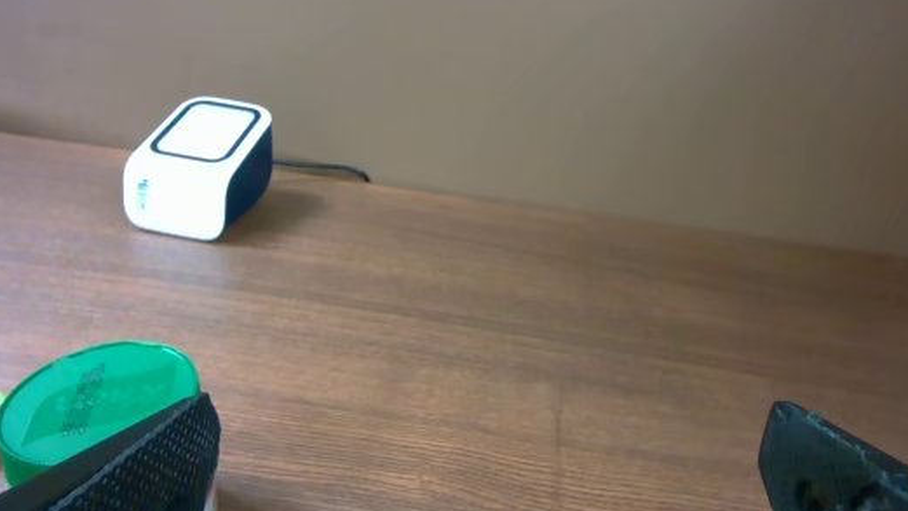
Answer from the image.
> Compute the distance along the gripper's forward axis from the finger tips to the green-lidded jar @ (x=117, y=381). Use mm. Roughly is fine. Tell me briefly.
102 millimeters in the pointing direction.
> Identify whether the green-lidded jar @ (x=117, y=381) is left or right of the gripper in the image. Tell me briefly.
Left for the green-lidded jar @ (x=117, y=381).
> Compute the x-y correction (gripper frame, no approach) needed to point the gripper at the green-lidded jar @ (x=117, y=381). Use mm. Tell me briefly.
Move the gripper 148 millimeters left and 79 millimeters down.
